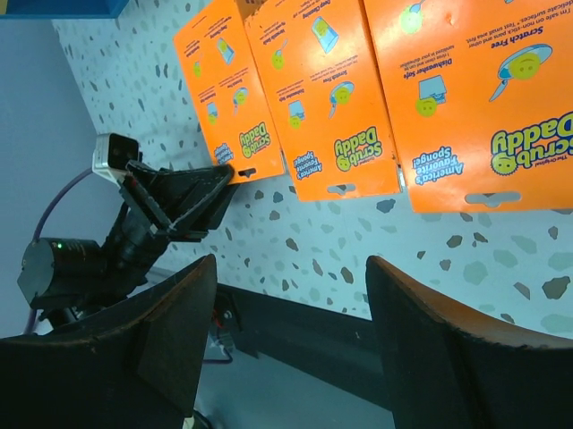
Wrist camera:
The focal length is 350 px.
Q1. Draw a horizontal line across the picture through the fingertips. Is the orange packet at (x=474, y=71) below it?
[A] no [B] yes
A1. A

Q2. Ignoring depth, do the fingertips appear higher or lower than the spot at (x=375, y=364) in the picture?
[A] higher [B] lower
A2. A

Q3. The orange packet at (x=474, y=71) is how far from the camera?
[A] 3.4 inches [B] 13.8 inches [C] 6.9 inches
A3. C

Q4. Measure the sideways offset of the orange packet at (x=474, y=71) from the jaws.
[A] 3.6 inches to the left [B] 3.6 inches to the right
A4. B

